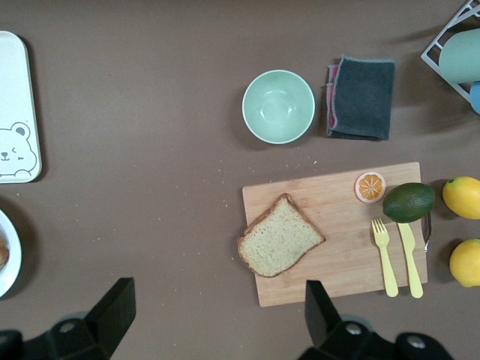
Q: For alignment with the green bowl @ 279,101, is a left correction of the hand required? Yes or no?
A: No.
Q: Determine the left-right offset of the cutting board @ 343,262 from the fingertips. Report lengths in inches. A rough figure will do. Spell it out.
A: Right by eight inches.
Q: Along the approach direction, how far must the gripper still advance to reach the cutting board @ 343,262? Report lengths in inches. A rough figure will do. Spell it out.
A: Fifteen inches.
Q: I need the approach-axis distance from the fingertips to the green bowl @ 279,101. Report lengths in inches. A rough figure will do. Spell it out.
A: Fifteen inches.
Q: Per the end effector's camera, does it need to go up or down to point at the green bowl @ 279,101?
A: Up.
